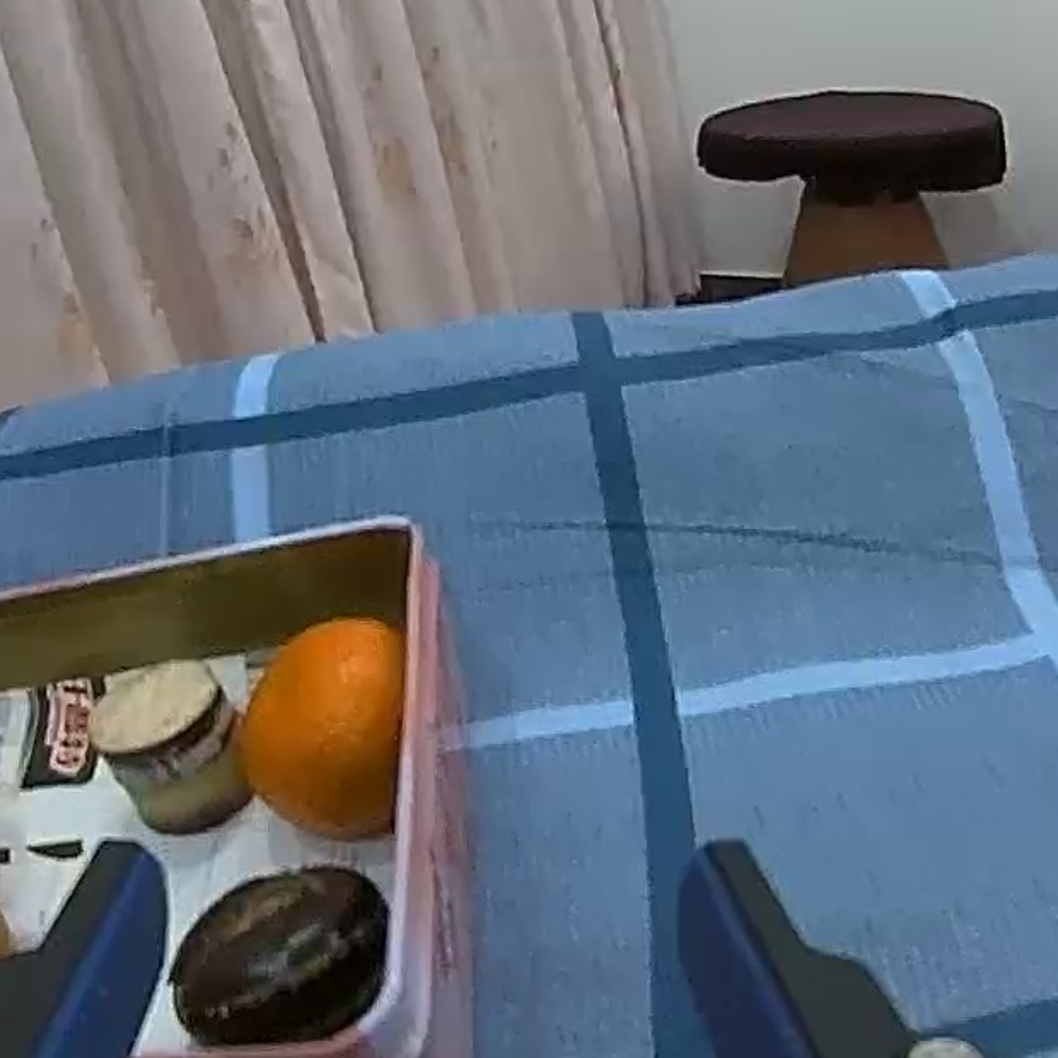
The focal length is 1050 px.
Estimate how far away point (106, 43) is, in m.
1.157
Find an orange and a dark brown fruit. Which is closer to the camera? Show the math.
Orange: pixel (323, 720), depth ≈ 21.1 cm
Dark brown fruit: pixel (285, 959), depth ≈ 16.5 cm
Depths: 16.5 < 21.1
Closer: dark brown fruit
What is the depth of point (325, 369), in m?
0.315
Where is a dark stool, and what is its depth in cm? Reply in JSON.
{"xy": [864, 157], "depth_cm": 162.8}
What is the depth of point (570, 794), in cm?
22.8
